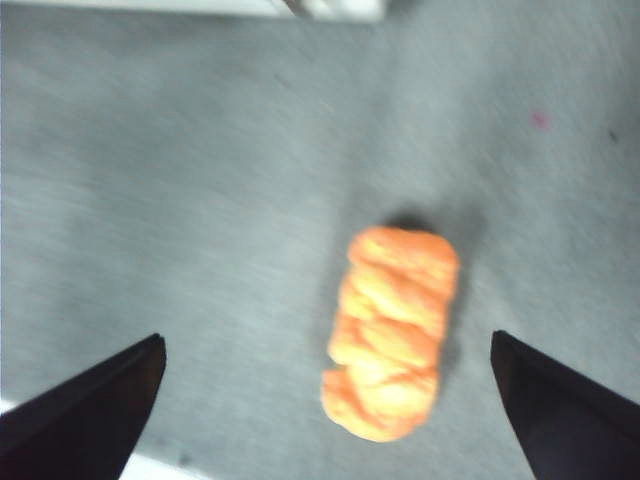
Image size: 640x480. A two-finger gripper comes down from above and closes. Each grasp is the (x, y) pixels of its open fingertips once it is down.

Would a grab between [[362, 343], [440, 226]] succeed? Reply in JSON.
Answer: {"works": false, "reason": "finger_hits_object"}

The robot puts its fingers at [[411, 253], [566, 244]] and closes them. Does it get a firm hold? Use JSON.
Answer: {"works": false, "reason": "finger_hits_object"}

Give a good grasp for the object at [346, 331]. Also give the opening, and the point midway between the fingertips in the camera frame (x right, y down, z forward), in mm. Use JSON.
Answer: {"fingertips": [[327, 311], [463, 343]], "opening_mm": 75, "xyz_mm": [35, 48, 248]}

